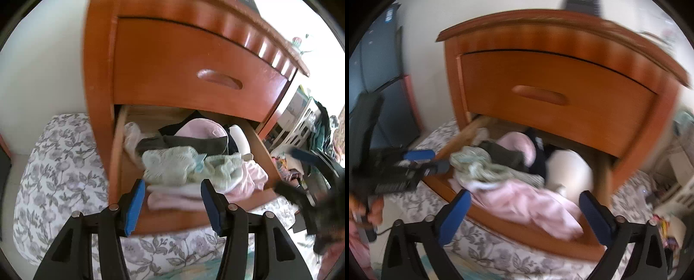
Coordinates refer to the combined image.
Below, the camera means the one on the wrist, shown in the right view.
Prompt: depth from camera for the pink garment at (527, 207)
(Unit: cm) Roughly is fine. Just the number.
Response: 16

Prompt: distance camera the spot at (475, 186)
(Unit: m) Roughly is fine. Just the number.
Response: 0.16

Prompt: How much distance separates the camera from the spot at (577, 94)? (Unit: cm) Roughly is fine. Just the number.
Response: 18

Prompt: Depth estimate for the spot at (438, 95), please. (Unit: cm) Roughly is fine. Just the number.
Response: 85

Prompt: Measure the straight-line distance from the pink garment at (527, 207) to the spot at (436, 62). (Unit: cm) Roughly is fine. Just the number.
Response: 107

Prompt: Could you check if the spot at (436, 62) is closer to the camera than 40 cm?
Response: Nope

